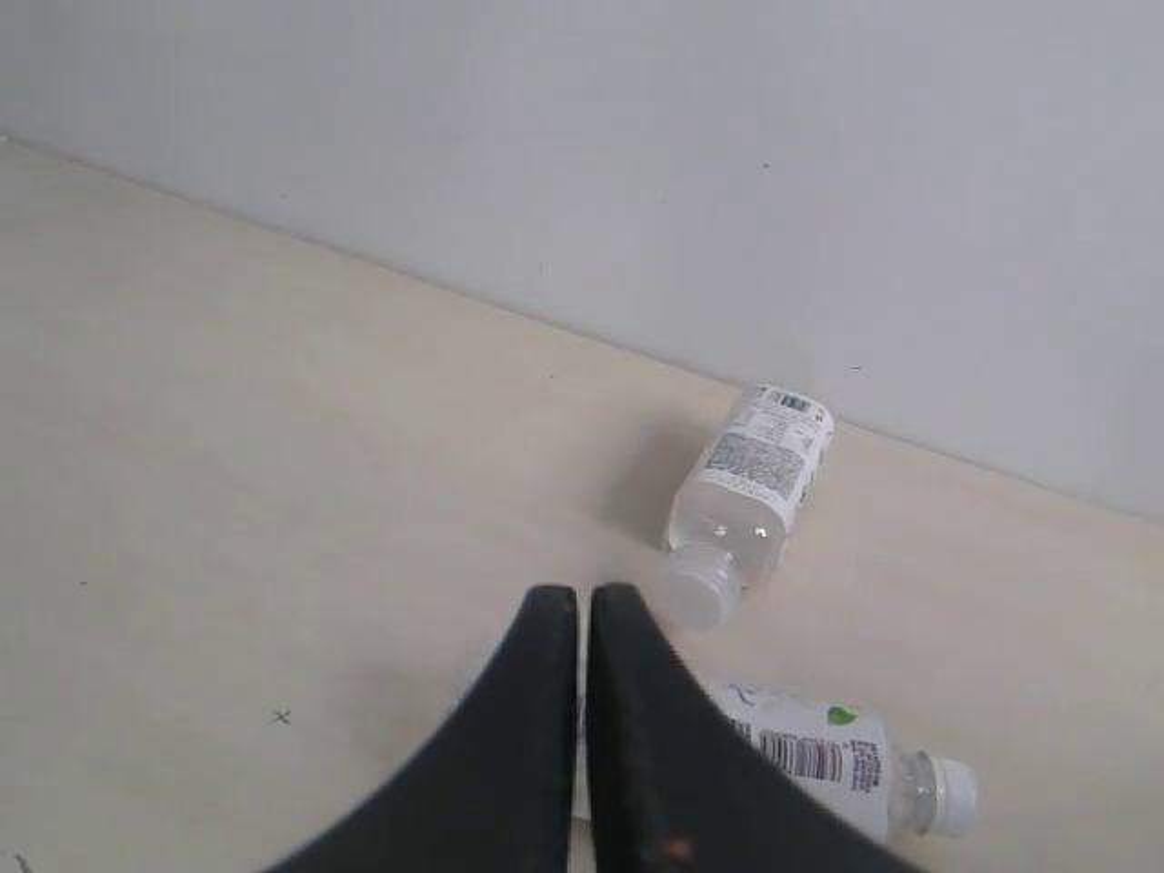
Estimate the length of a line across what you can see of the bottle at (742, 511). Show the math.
Physical size ≈ 6.0 cm
Edges: (682, 485), (789, 532)
Apparent size = √((789 − 682)² + (532 − 485)²) = 117 px
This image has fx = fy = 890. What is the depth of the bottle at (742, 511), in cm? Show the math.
Distance = focal length × physical size / apparent size = 890 × 6.0 / 117 = 45.6 cm
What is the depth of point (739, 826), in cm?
6.6
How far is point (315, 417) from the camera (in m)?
0.581
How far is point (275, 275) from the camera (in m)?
0.728
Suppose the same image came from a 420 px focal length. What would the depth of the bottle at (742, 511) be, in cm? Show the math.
Distance = focal length × physical size / apparent size = 420 × 6.0 / 117 = 21.5 cm
